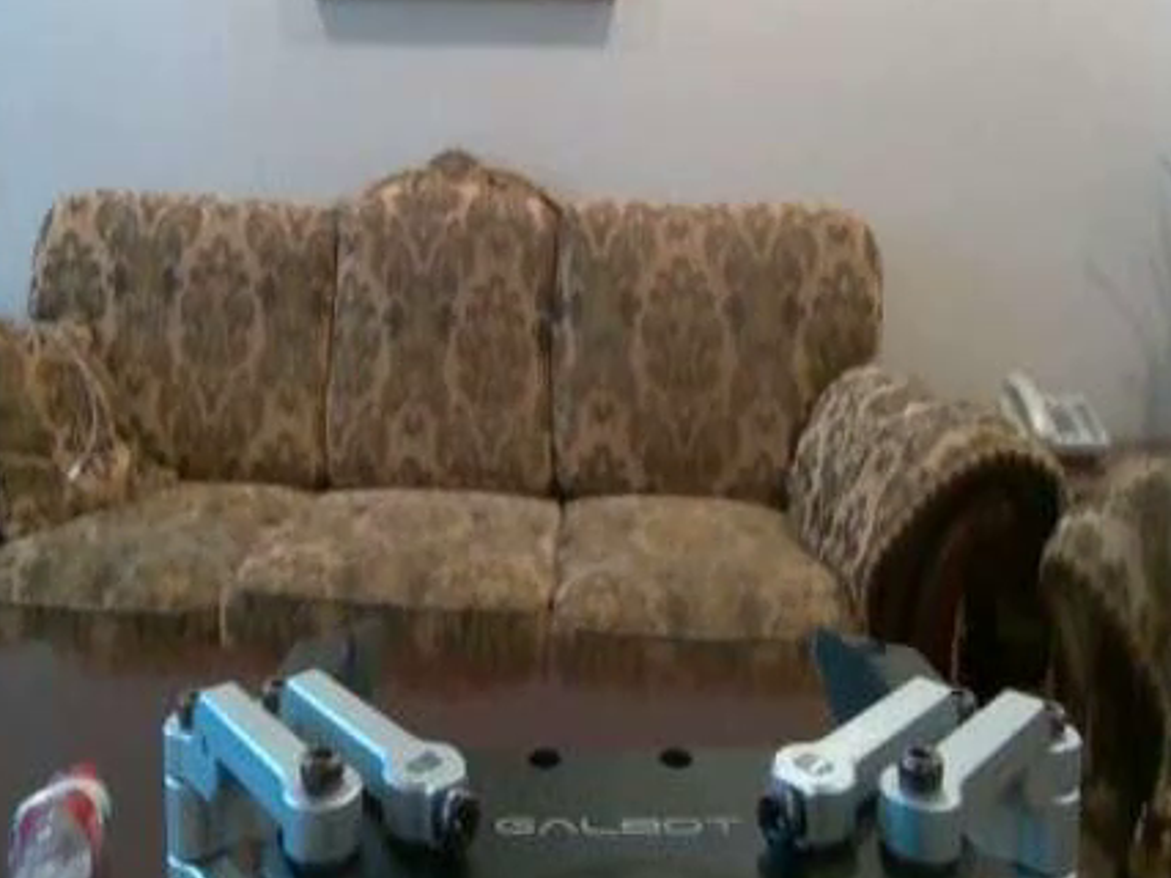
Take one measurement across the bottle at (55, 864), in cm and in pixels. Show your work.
Real size ≈ 6.4 cm
Edges: (10, 855), (93, 873)
Size in the image = √((93 − 10)² + (873 − 855)²) = 85 px
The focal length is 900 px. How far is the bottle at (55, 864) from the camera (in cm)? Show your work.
Depth = focal length × real size / size in the image = 900 × 6.4 / 85 = 67.8 cm
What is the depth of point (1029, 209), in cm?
234.6
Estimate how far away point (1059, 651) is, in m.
1.439
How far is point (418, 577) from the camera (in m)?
1.536
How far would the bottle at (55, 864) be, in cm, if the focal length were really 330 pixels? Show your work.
Depth = focal length × real size / size in the image = 330 × 6.4 / 85 = 24.8 cm
